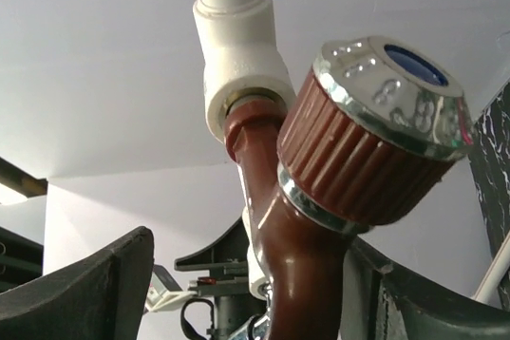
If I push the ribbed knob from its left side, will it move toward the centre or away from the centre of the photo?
away from the centre

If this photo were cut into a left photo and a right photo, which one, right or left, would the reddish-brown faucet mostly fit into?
right

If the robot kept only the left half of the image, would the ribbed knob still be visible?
no

